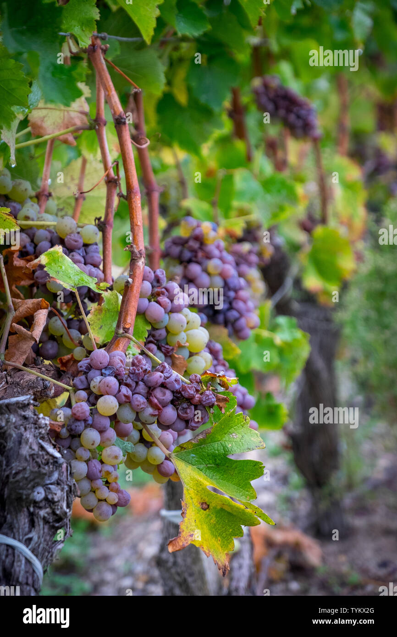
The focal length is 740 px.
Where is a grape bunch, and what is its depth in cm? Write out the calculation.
Position in the image: (129, 419)
Edge pixels: (76, 481), (172, 369)
Span in the image = sqrt((172 - 76)^2 + (481 - 369)^2) = 148 px
Physical span: about 9.6 cm
Distance from the camera = focal length * physical span / span in the image = 740 * 9.6 / 148 = 48.0 cm
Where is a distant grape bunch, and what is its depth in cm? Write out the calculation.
Position in the image: (210, 275)
Edge pixels: (179, 228), (248, 336)
Span in the image = sqrt((248 - 179)^2 + (336 - 228)^2) = 128 px
Physical span: about 12.1 cm
Distance from the camera = focal length * physical span / span in the image = 740 * 12.1 / 128 = 70.0 cm
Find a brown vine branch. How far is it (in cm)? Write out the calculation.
Position in the image: (131, 199)
Edge pixels: (96, 38), (126, 346)
Span in the image = sqrt((126 - 96)^2 + (346 - 38)^2) = 309 px
Physical span: about 22.5 cm
Distance from the camera = focal length * physical span / span in the image = 740 * 22.5 / 309 = 53.9 cm
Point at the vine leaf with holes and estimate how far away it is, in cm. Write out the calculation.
Position in the image: (222, 476)
Edge pixels: (223, 574), (232, 398)
Span in the image = sqrt((232 - 223)^2 + (574 - 398)^2) = 176 px
Physical span: about 11.7 cm
Distance from the camera = focal length * physical span / span in the image = 740 * 11.7 / 176 = 49.2 cm
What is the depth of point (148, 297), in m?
0.543
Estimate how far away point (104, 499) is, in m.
0.489
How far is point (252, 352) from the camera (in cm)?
91.0
